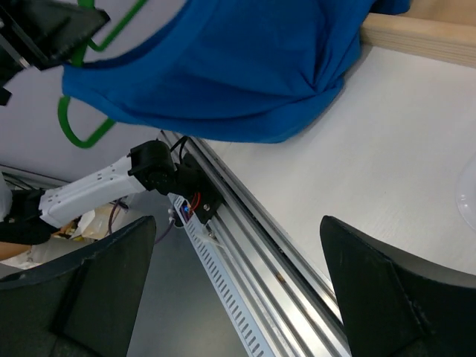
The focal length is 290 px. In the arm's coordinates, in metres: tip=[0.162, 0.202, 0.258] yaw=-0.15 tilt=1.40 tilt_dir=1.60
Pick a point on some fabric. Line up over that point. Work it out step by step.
Fabric: pixel (245, 71)
Where the gripper would land: (404, 271)
Gap right in the image: about -0.089 m
Gap up in the image: about 0.247 m
Image right, in the arm's axes = (cos(yaw), sin(yaw)) = (cos(-0.15), sin(-0.15)) = (0.989, -0.149)
Image up, in the arm's axes = (-sin(yaw), cos(yaw)) = (0.149, 0.989)
Move = gap right * image right + gap up * image up = -0.089 * (0.989, -0.149) + 0.247 * (0.149, 0.989) = (-0.051, 0.258) m
New position = tip + move = (0.162, 0.202) + (-0.051, 0.258) = (0.111, 0.460) m
Length of the move = sqrt((-0.051)^2 + 0.258^2) = 0.263 m
Lined up before moving (within 0.02 m)? 0.263 >= 0.02, so no
